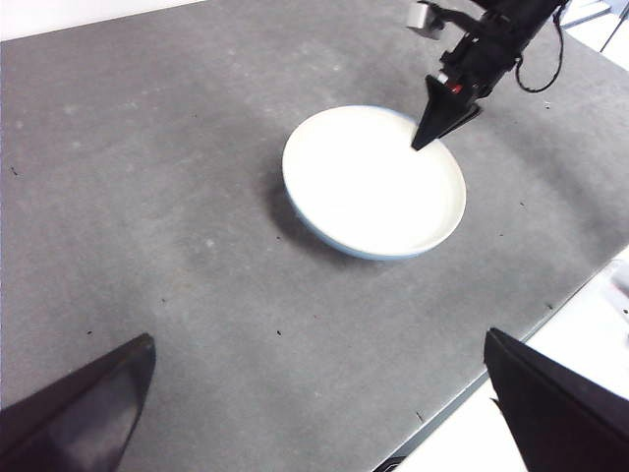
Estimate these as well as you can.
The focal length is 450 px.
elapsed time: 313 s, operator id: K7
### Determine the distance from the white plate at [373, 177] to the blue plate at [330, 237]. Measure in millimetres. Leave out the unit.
115

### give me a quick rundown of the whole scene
A round white plate with a bluish outer side sits on a dark grey tabletop. A black robot arm or gripper with a cable reaches in from the top right, its tip at the plate's edge. Two dark gripper fingers show at the bottom corners, and there are white areas beyond the table edges.

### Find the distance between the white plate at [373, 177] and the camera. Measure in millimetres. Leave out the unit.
548

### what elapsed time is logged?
313 s

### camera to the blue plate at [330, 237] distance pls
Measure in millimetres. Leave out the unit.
478

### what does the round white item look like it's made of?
Smooth plastic or glazed ceramic

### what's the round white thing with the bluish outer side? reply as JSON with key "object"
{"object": "plate"}

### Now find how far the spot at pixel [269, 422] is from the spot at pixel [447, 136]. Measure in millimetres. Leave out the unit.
492

